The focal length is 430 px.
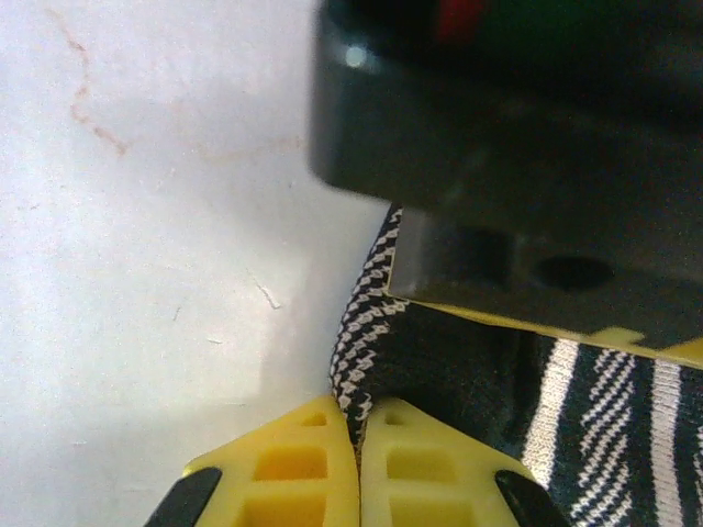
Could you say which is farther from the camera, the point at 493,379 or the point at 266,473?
the point at 493,379

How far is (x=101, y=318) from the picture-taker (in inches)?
3.18

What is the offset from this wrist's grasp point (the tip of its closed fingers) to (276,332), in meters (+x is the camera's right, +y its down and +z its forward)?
(-0.017, -0.019, 0.001)

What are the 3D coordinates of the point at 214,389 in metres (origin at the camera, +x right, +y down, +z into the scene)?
(-0.028, 0.026, 0.089)

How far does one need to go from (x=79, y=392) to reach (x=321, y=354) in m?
0.05

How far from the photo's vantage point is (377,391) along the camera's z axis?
89mm

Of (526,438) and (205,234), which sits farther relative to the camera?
(526,438)

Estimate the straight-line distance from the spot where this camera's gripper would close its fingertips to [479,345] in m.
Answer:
0.03

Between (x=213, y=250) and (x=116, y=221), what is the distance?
0.74 inches

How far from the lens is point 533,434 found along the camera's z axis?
0.375 ft

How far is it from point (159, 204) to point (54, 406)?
42 mm

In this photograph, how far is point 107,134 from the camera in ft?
0.27

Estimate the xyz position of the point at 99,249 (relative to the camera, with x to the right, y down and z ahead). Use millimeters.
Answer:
(-47, -3, 81)

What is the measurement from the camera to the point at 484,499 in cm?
5.6

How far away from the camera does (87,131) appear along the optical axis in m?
0.08

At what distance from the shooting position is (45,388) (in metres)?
0.08

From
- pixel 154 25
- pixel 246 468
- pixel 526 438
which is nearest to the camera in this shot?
pixel 246 468

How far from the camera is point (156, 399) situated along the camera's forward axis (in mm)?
84

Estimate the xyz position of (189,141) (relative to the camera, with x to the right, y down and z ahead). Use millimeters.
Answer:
(-33, -25, 88)

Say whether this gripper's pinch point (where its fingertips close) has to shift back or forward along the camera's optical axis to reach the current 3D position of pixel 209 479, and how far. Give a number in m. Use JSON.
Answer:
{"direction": "back", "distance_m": 0.034}

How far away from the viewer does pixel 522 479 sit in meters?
0.06

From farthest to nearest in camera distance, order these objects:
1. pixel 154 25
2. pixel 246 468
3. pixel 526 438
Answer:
pixel 526 438 → pixel 154 25 → pixel 246 468

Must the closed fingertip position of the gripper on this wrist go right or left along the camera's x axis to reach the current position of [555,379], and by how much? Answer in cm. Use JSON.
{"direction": "right", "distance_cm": 5.5}

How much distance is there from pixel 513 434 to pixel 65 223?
0.370 ft

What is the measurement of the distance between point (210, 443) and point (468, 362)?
0.06 meters

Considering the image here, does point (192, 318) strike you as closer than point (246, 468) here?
No

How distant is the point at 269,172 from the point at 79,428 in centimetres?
6.2
